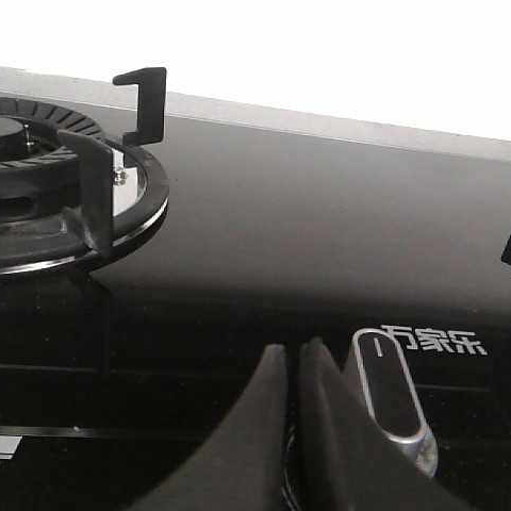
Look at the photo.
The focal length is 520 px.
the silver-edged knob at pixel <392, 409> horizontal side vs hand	Right
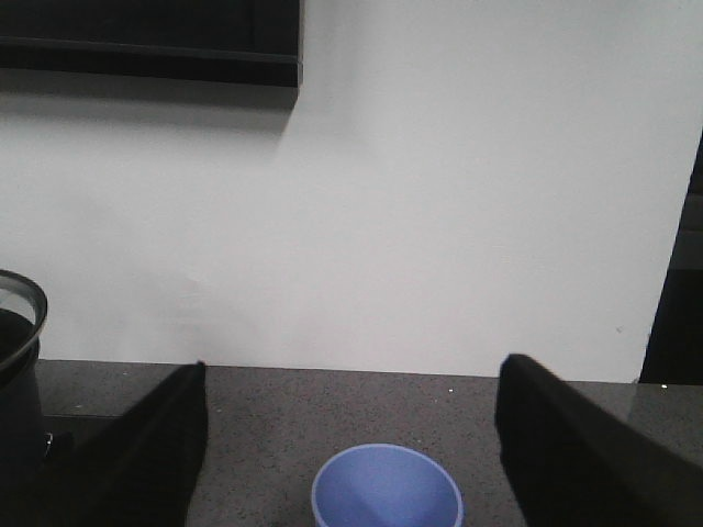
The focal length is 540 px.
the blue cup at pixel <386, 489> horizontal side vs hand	Right
